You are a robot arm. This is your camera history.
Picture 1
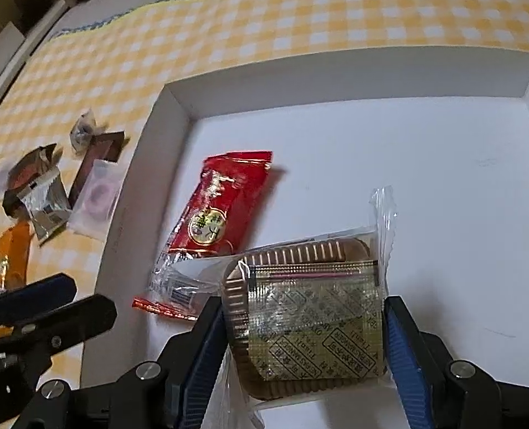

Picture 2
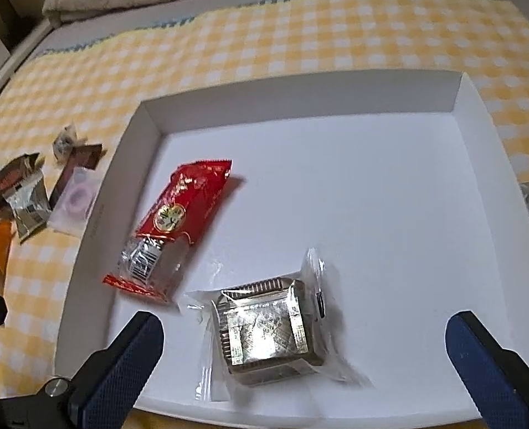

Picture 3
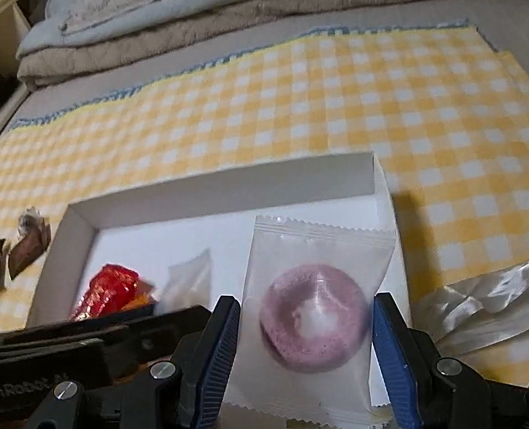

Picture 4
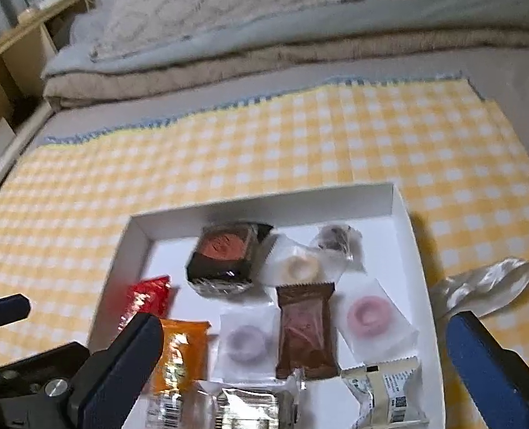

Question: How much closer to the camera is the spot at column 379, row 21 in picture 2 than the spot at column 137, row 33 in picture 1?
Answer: 62 millimetres

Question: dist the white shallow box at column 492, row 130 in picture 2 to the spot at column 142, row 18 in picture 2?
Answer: 642 millimetres

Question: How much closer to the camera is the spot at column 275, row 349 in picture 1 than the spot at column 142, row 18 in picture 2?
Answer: 464 millimetres

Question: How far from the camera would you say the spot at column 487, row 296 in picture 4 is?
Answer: 245 millimetres

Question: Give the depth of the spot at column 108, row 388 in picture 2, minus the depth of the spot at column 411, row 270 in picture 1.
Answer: -109 millimetres

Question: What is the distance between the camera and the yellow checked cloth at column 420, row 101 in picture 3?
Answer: 298 millimetres

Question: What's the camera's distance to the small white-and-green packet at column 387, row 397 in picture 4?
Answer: 202 millimetres

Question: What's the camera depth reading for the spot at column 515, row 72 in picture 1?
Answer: 186 millimetres

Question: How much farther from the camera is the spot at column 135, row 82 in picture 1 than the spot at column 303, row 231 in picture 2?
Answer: 124 millimetres

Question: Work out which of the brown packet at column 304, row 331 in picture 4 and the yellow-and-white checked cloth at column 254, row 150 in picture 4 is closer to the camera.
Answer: the brown packet

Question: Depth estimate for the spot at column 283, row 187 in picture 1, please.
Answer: 233 millimetres

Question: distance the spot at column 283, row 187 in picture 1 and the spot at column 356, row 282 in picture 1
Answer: 135 millimetres

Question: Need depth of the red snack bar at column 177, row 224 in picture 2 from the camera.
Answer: 238 millimetres

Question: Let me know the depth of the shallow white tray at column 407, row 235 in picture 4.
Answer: 285 millimetres

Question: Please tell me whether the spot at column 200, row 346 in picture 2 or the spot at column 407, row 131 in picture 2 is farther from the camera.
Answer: the spot at column 407, row 131 in picture 2

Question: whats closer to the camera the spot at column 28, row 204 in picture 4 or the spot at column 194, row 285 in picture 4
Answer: the spot at column 194, row 285 in picture 4

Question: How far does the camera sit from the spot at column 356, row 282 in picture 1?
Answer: 106 millimetres

